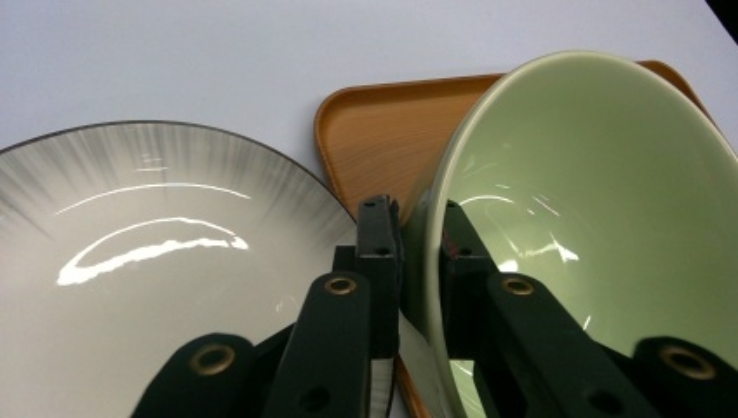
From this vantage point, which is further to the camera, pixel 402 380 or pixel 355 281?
pixel 402 380

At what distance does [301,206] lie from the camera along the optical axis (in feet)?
0.597

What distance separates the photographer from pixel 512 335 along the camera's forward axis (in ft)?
0.190

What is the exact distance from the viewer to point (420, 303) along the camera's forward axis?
0.079 metres

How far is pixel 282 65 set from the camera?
22.9 cm

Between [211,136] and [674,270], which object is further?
[211,136]

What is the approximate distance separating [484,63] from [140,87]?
23.8 centimetres

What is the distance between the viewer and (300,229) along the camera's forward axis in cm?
18.3

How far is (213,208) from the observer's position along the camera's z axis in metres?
0.176

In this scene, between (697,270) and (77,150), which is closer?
(697,270)

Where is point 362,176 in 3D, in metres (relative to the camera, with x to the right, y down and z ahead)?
(-0.004, -0.019, 0.218)

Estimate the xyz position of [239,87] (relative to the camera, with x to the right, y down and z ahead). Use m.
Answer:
(-0.073, -0.069, 0.213)

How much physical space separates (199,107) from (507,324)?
0.638ft

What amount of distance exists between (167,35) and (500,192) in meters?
0.197

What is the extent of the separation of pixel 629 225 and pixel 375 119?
0.482ft

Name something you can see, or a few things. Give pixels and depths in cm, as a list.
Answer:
- grey-streaked white plate (148, 262): 16.3 cm

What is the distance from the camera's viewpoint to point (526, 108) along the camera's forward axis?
0.390 feet

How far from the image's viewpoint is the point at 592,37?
0.369 m
